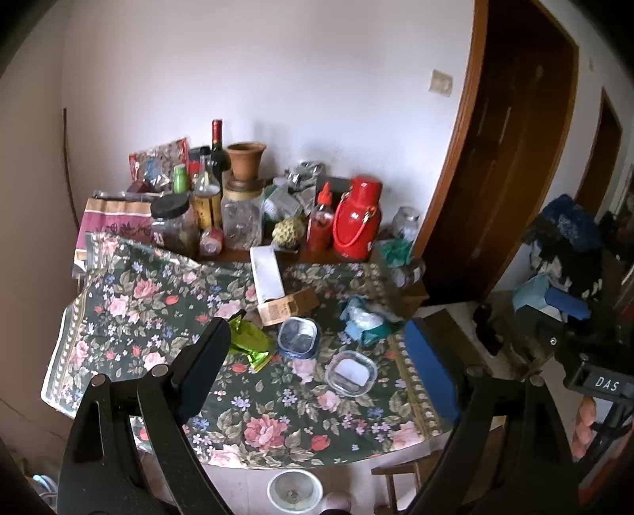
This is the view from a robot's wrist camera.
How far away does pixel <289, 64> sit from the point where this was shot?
54.3 cm

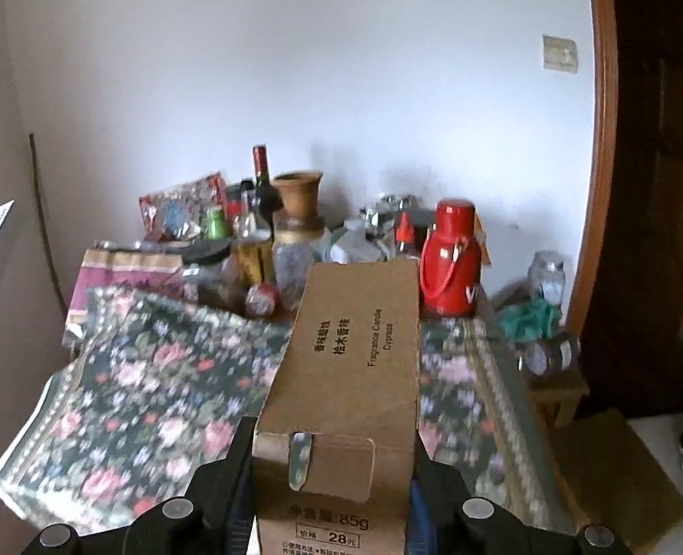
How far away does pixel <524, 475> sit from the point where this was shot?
39.0 cm

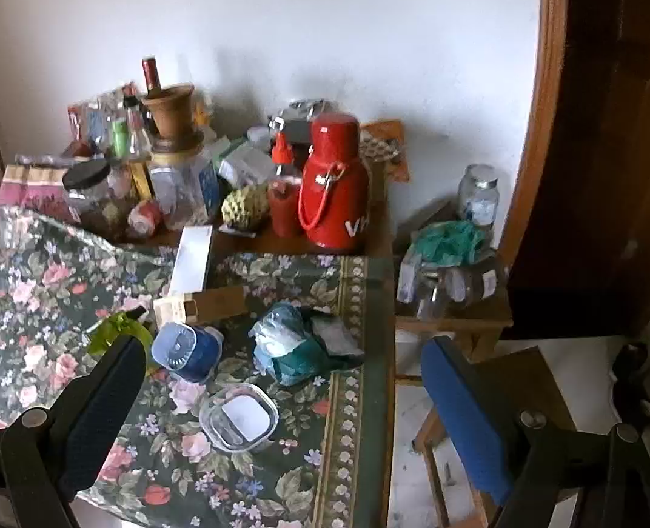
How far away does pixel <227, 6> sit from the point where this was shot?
61.4 cm

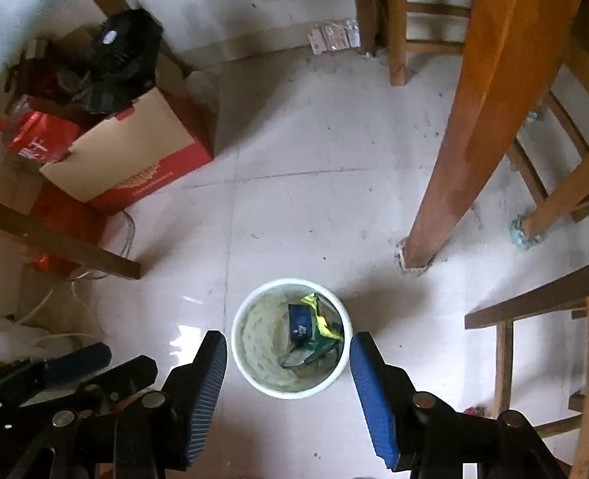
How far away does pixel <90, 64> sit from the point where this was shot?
54.0 cm

